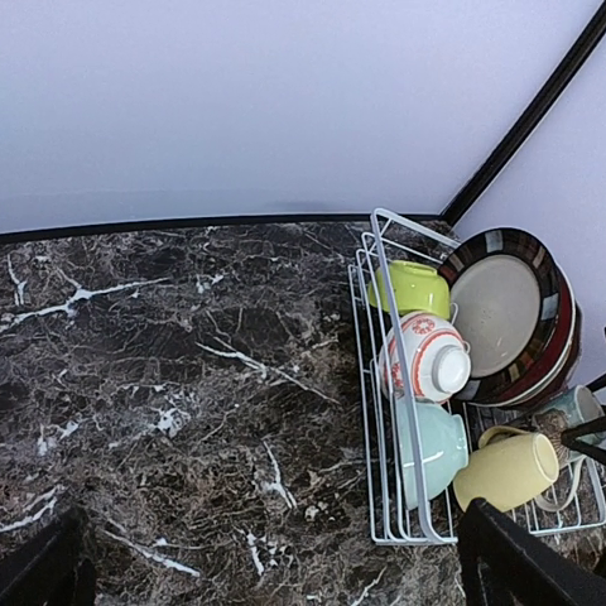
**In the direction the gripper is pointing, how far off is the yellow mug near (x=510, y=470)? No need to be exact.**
21 centimetres ahead.

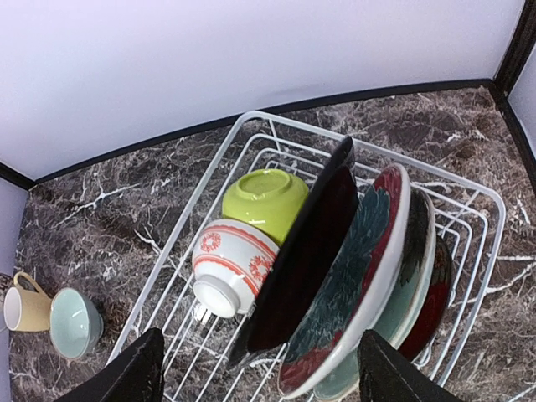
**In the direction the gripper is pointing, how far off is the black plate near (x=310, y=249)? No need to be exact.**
7 centimetres ahead.

